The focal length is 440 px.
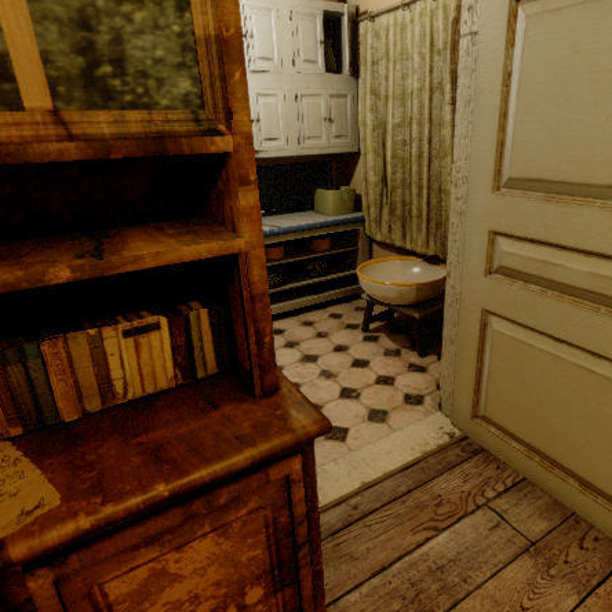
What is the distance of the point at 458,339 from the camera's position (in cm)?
216

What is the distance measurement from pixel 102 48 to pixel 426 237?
2846 mm

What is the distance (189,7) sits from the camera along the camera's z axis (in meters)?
0.78

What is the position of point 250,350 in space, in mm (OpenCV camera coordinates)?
(-124, 104, 1043)

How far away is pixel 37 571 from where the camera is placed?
0.80 metres

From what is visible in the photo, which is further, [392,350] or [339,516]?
[392,350]

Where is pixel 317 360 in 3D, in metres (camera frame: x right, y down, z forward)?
(0.10, 0.40, 3.21)

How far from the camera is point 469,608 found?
1.48m

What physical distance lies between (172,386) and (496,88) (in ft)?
5.20

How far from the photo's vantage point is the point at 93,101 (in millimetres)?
760

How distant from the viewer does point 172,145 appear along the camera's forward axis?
0.83 metres

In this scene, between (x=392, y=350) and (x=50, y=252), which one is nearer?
(x=50, y=252)

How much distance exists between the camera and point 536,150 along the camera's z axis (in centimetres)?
156

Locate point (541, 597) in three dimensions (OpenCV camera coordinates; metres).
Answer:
(0.84, 1.03, 1.49)

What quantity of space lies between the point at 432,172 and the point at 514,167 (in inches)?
59.5

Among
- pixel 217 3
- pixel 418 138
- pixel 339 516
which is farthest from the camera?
pixel 418 138

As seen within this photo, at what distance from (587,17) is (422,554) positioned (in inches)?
77.7

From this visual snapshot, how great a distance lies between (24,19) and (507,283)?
5.68 ft

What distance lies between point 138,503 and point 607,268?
5.08 feet

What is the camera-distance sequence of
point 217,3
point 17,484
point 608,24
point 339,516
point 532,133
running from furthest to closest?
point 339,516, point 532,133, point 608,24, point 17,484, point 217,3

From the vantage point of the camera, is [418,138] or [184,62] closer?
[184,62]

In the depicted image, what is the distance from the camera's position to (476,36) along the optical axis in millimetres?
1720

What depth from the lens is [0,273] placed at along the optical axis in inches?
31.0
